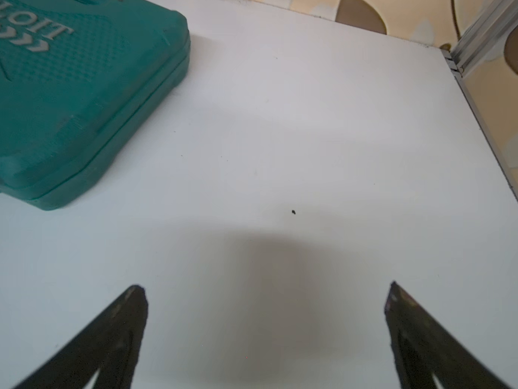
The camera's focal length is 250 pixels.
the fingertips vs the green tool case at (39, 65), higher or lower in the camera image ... lower
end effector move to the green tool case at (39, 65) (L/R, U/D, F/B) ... 163 mm left, 64 mm up, 124 mm forward
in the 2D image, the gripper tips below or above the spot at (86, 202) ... below
